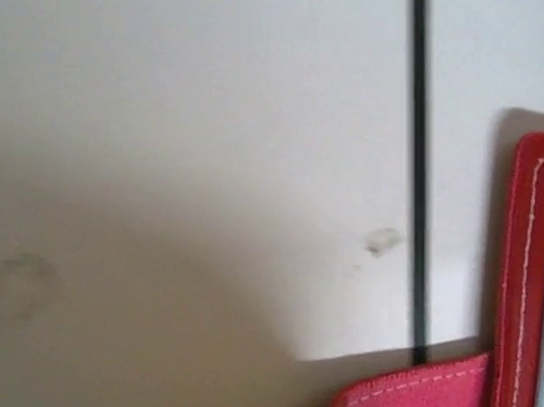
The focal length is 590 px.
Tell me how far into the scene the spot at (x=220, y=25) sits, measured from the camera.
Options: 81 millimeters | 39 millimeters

81 millimeters

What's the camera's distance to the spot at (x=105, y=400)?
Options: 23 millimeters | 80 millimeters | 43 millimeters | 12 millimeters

80 millimeters

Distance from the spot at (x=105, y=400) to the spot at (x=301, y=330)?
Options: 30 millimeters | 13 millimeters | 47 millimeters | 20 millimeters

30 millimeters

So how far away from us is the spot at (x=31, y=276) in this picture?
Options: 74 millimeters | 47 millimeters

74 millimeters

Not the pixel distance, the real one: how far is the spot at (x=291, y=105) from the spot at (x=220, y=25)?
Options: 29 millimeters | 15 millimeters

15 millimeters

